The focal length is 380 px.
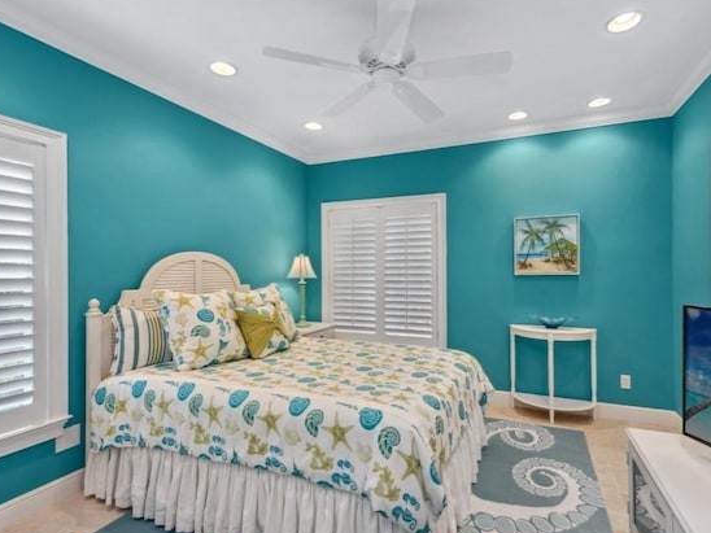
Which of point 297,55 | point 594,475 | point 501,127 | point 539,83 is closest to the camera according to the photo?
point 297,55

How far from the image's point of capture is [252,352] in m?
2.59

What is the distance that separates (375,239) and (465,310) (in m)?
1.25

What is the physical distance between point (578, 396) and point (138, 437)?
3476 millimetres

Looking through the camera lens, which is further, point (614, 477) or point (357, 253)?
point (357, 253)

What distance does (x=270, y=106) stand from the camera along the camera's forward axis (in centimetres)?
333

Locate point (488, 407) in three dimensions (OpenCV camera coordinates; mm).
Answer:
(1299, 1375, 3581)

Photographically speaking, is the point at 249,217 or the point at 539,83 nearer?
the point at 539,83

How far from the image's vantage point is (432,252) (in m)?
4.00

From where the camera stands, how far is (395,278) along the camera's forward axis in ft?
13.7

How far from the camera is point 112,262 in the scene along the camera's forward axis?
2606 millimetres

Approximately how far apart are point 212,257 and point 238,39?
164cm

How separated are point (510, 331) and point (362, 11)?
2861 millimetres

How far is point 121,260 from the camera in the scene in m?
2.66

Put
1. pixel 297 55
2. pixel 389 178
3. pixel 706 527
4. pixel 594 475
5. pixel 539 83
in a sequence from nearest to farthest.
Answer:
pixel 706 527 → pixel 297 55 → pixel 594 475 → pixel 539 83 → pixel 389 178

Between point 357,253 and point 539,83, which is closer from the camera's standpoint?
point 539,83

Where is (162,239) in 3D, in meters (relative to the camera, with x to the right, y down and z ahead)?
(-1.42, -0.20, 2.95)

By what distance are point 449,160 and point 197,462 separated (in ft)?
11.2

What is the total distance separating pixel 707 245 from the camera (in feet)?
8.11

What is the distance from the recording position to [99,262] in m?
2.53

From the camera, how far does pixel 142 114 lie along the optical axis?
2838 millimetres

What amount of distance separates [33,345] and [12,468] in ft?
2.15

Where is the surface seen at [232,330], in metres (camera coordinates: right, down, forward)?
(-0.81, 0.43, 2.59)
